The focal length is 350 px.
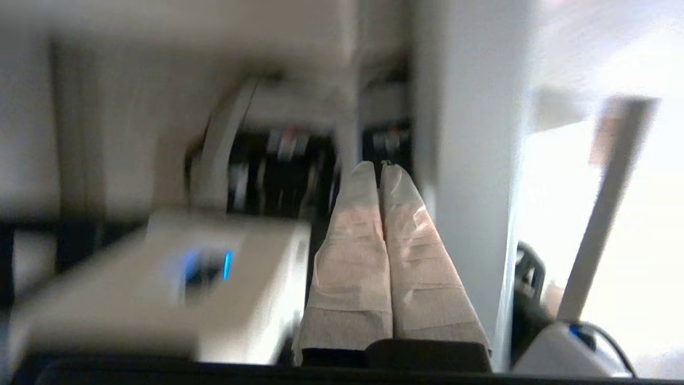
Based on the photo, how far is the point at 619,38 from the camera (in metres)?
0.347

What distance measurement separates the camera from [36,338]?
198 millimetres

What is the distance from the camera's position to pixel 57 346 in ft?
0.630

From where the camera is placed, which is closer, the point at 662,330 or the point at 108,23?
the point at 108,23

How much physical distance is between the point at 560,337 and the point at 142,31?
1.664ft

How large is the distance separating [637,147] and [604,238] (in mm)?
113

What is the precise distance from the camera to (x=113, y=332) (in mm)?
207

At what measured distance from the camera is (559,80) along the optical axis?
0.365 metres

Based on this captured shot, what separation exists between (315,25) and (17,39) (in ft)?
0.956

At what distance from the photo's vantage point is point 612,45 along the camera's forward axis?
1.148ft

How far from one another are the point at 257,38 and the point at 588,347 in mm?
437

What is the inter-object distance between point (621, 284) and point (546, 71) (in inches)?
11.71

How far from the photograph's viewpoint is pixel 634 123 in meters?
0.383

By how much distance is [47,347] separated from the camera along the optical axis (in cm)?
19.0

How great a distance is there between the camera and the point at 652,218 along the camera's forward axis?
0.414 meters

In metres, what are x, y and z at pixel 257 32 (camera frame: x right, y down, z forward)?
(-0.086, -0.159, 0.339)

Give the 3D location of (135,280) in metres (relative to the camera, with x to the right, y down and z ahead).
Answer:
(-0.168, 0.070, 0.276)

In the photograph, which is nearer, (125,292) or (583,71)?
(125,292)

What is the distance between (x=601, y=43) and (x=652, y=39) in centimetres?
4.9

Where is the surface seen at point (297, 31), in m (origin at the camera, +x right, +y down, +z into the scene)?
(-0.047, -0.161, 0.341)
